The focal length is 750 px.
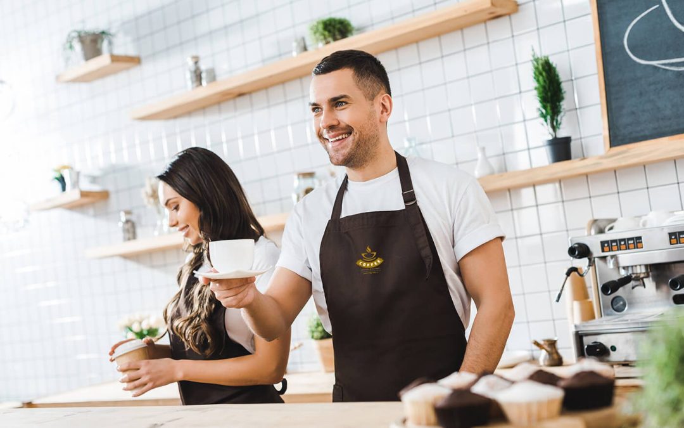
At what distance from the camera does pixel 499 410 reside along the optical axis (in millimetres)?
1036

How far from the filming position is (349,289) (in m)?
2.01

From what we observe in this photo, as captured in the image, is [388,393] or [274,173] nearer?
[388,393]

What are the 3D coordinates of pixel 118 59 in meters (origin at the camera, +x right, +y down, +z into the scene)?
(-1.29, -0.89, 4.30)

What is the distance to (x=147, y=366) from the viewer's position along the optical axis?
85.0 inches

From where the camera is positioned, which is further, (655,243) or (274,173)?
(274,173)

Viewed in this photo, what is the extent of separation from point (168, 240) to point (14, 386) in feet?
6.78

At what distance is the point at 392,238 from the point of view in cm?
199

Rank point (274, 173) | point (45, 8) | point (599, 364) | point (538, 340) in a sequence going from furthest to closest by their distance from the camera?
1. point (45, 8)
2. point (274, 173)
3. point (538, 340)
4. point (599, 364)

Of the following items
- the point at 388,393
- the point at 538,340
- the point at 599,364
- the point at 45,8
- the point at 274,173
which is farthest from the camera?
the point at 45,8

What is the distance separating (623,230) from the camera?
248 cm

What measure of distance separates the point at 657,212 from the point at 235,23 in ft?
7.93

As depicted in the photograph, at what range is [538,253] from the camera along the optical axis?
3100 millimetres

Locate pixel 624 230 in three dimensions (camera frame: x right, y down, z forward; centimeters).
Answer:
(94, 5, 248)

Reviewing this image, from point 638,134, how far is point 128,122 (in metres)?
2.96

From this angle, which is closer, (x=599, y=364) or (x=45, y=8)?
(x=599, y=364)

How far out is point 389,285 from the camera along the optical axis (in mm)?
1957

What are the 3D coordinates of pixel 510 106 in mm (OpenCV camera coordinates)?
(707, -450, 3145)

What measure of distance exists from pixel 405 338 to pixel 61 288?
11.7 feet

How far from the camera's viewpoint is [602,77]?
113 inches

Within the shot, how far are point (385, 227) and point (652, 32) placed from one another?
1.48 metres

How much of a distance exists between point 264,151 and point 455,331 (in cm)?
219

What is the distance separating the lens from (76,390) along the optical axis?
386 cm
